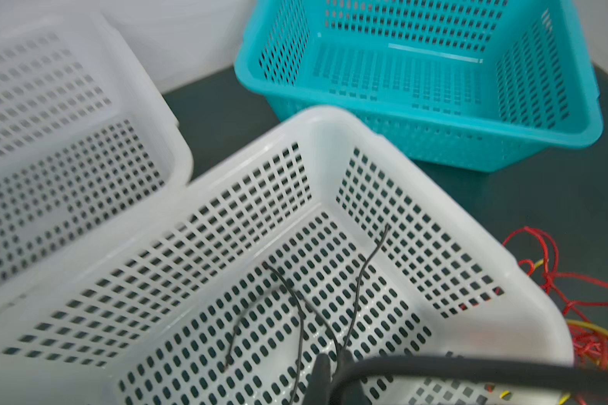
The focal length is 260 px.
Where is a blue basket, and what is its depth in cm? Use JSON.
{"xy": [469, 79], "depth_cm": 39.5}
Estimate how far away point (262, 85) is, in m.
0.24
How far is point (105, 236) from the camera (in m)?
0.18
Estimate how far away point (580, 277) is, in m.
0.29
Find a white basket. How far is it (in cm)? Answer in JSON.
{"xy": [138, 313], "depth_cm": 22.4}
